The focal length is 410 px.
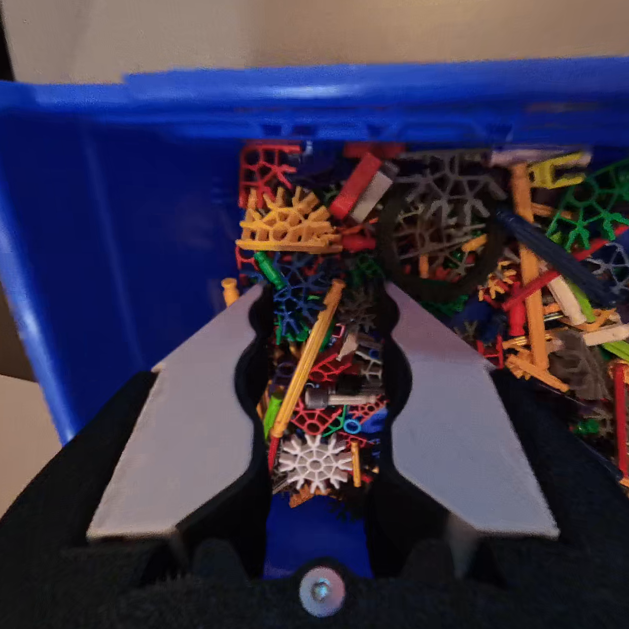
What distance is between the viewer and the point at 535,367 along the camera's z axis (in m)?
0.156

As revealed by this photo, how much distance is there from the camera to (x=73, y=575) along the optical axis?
0.057m

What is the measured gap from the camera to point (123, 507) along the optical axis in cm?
6.5

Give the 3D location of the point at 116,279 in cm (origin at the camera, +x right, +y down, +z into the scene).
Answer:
(-5.3, -0.9, 11.3)

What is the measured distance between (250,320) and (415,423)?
0.180 feet

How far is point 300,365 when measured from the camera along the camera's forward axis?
0.569 ft

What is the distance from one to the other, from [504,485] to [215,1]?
0.576ft

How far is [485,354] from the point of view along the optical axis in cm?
16.2

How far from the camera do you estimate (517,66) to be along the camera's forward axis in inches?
2.18

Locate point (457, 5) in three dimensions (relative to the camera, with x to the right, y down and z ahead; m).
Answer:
(0.047, -0.100, 0.136)

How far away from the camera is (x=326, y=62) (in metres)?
0.150

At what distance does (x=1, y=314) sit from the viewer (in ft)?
0.768

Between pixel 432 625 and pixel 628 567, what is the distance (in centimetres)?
3.1

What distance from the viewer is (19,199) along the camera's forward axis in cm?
8.5

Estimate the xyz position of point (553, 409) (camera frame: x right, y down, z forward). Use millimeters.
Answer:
(101, 40, 166)

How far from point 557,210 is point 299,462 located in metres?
0.160
